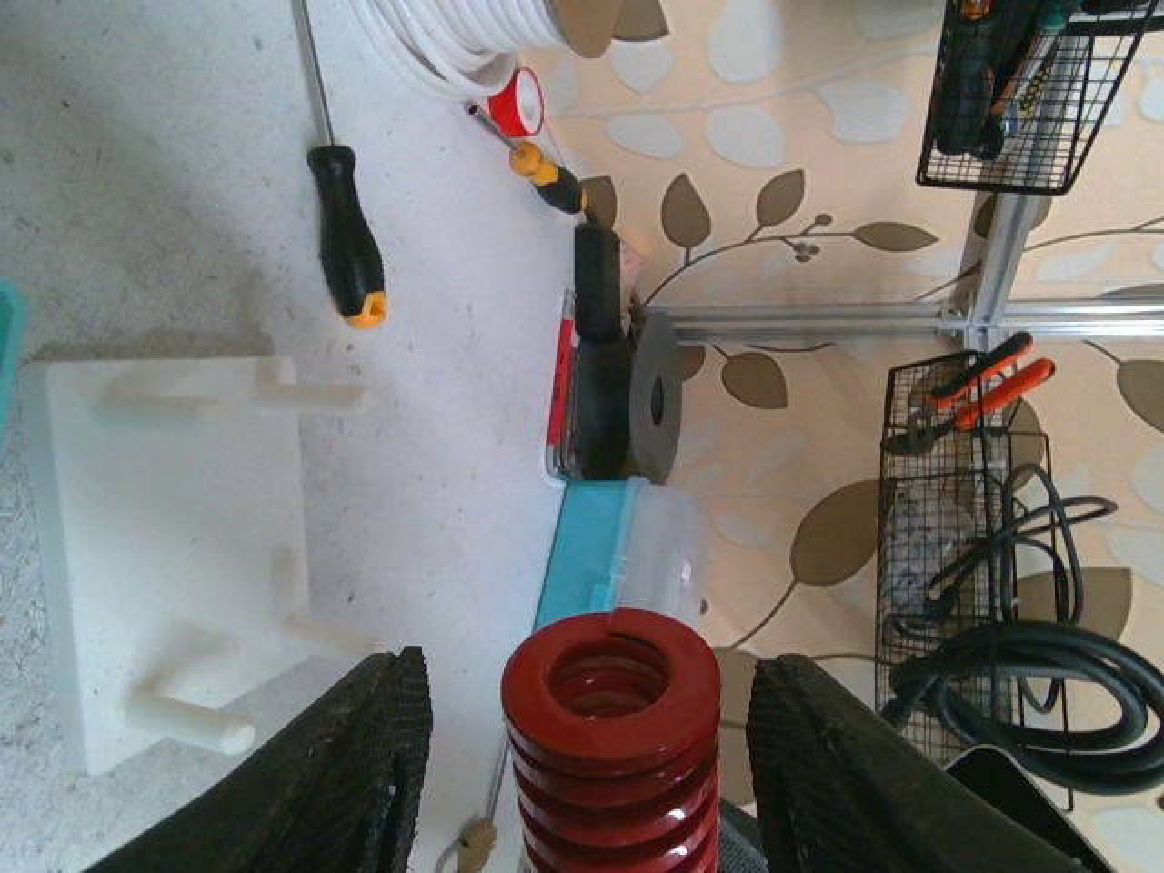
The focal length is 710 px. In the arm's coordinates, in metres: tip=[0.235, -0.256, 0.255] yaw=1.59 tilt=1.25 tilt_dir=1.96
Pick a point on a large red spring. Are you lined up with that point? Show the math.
Large red spring: pixel (608, 692)
Going straight down, the gripper lands at: (577, 691)
Error right in the image ~ 0.016 m
Error up in the image ~ -0.008 m
Image right, in the arm's axes = (cos(yaw), sin(yaw)) = (cos(1.59), sin(1.59)) = (-0.019, 1.000)
Image up, in the arm's axes = (-sin(yaw), cos(yaw)) = (-1.000, -0.019)
Move = error right * image right + error up * image up = 0.016 * (-0.019, 1.000) + (-0.008) * (-1.000, -0.019) = (0.008, 0.016) m
New position = tip + move = (0.235, -0.256) + (0.008, 0.016) = (0.243, -0.240) m
Distance to move = sqrt(0.008**2 + 0.016**2) = 0.018 m
Lined up (within 0.02 m)? 0.018 < 0.02, so yes
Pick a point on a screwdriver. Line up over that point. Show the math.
Screwdriver: pixel (350, 253)
Going straight down, the gripper lands at: (577, 691)
Error right in the image ~ 0.237 m (measured parallel to the ground, though from here the point appears left of the landing spot)
Error up in the image ~ 0.111 m
Image right, in the arm's axes = (cos(yaw), sin(yaw)) = (cos(1.59), sin(1.59)) = (-0.019, 1.000)
Image up, in the arm's axes = (-sin(yaw), cos(yaw)) = (-1.000, -0.019)
Move = error right * image right + error up * image up = 0.237 * (-0.019, 1.000) + 0.111 * (-1.000, -0.019) = (-0.116, 0.235) m
New position = tip + move = (0.235, -0.256) + (-0.116, 0.235) = (0.119, -0.021) m
Distance to move = sqrt((-0.116)**2 + 0.235**2) = 0.262 m
Lined up to begin with (within 0.02 m)? 0.262 >= 0.02, so no
